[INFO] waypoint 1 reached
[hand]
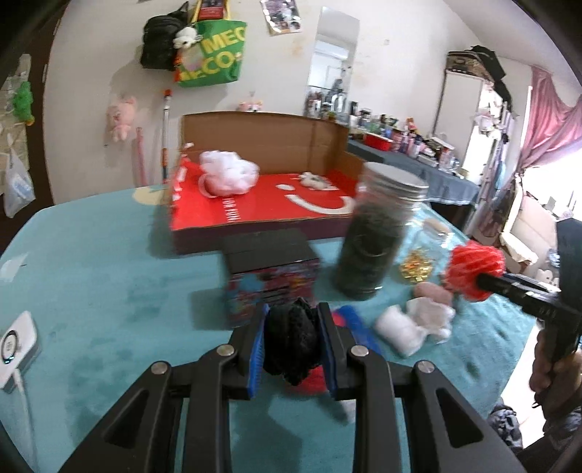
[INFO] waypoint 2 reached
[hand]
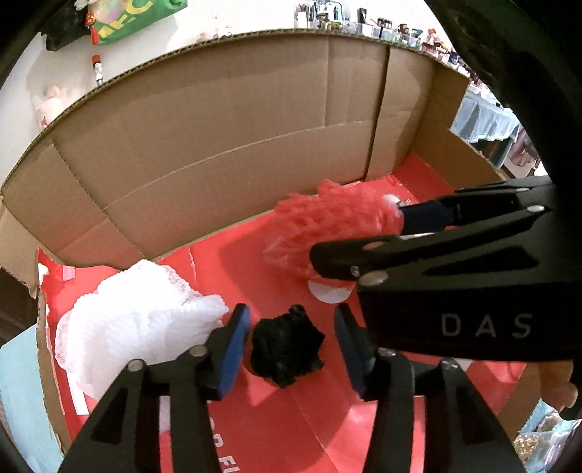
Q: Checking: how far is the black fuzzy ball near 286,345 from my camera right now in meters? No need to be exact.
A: 0.11
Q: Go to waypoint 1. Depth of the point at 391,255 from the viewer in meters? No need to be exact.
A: 0.19
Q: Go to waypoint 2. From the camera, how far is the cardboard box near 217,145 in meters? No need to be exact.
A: 0.12
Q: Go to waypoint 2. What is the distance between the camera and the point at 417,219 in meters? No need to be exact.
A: 0.12
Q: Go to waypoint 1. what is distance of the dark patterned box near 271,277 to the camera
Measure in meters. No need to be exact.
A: 0.15
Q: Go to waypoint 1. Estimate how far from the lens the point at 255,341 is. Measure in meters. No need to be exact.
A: 0.08
